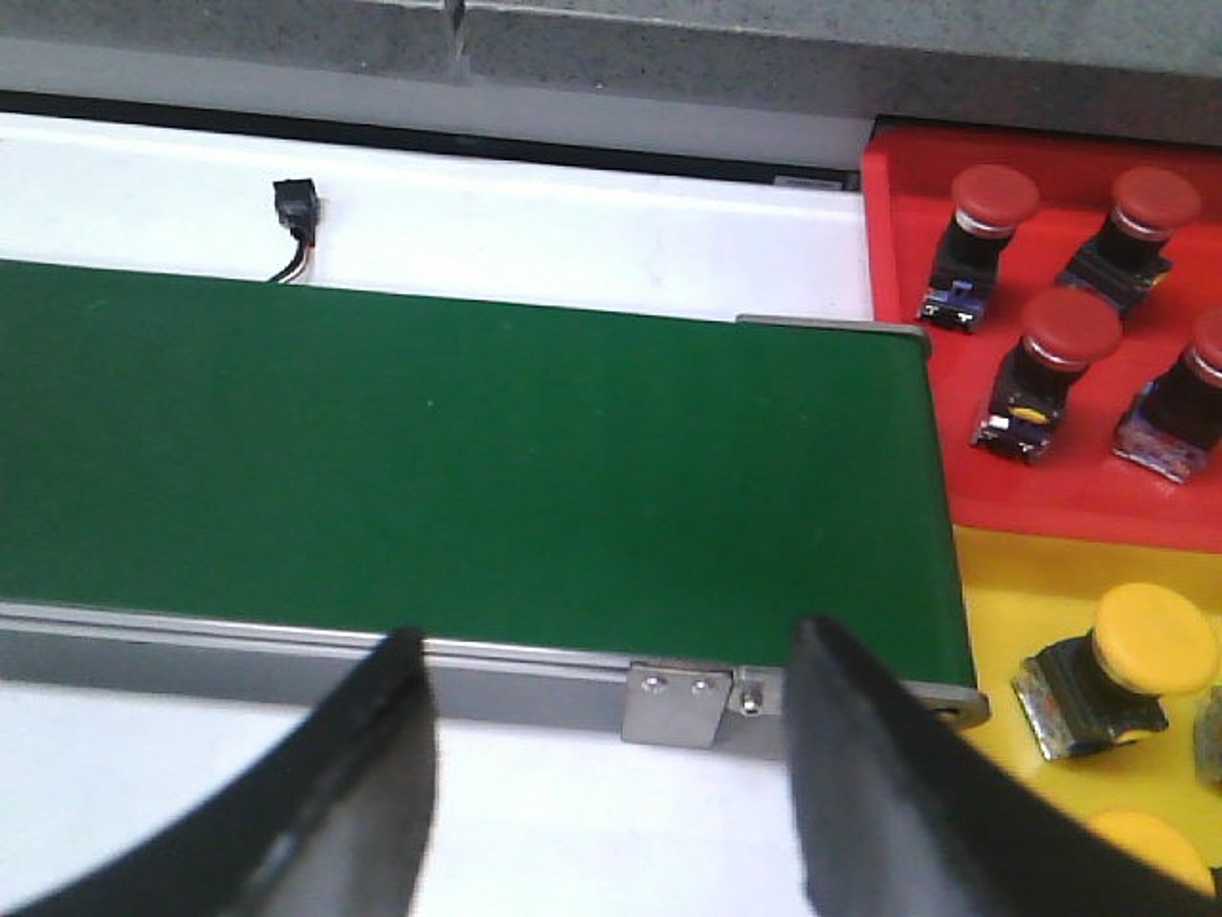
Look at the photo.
Toward the red-capped button at pixel x=995, y=195 in the image: is the red tray at pixel x=1083, y=491 moved up or down?
Answer:
up
I'm curious, is the red-capped button at pixel x=995, y=195 narrower than 0.7 in? Return a boolean.
Answer:
false
Compared with the red tray at pixel x=1083, y=491, is the yellow button at pixel x=1156, y=644 down or up in the picture?
Answer:
down
Which way in the image, up or down, should the robot move the red button at pixel x=1072, y=323 to put it at the red tray at pixel x=1083, y=491?
Answer:
down
